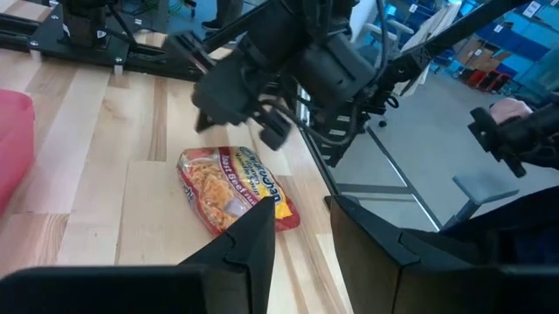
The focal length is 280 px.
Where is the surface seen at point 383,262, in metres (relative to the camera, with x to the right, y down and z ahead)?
(0.024, 0.024, 0.065)

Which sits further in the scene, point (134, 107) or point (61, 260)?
point (134, 107)

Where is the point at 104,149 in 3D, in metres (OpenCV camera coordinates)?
(-0.217, -0.012, 0.344)

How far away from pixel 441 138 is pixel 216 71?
333.2 centimetres

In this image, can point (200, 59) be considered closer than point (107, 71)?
Yes

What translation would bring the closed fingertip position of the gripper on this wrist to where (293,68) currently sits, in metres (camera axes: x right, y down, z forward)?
(0.003, -0.113, 0.181)

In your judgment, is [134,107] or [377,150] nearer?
[134,107]

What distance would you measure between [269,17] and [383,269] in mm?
268

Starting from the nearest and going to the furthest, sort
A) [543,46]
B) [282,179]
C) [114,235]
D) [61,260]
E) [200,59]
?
1. [61,260]
2. [114,235]
3. [200,59]
4. [282,179]
5. [543,46]

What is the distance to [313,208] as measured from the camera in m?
0.394

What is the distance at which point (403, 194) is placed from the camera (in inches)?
80.28

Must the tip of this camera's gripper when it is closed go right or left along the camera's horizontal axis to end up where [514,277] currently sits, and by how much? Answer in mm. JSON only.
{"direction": "right", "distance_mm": 19}

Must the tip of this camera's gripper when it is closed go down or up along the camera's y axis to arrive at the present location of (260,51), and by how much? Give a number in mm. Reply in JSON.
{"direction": "up", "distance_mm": 129}

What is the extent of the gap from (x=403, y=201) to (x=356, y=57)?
192.4 cm

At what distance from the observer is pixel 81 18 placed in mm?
413

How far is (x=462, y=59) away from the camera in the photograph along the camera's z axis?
4.840 m

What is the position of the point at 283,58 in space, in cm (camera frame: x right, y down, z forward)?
(0.2, -10.4, 29.2)

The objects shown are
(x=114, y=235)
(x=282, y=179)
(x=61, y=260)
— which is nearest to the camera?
(x=61, y=260)

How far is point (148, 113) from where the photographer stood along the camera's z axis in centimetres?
42.0

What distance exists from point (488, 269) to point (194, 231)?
0.301 meters

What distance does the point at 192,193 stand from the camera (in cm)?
30.7

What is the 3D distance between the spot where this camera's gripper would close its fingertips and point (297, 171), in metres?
0.332

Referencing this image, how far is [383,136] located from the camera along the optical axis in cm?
262.1

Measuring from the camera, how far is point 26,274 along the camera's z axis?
0.112ft

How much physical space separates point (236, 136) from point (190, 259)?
1.305ft

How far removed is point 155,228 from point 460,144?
3577 mm

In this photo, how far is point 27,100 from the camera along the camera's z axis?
268 millimetres
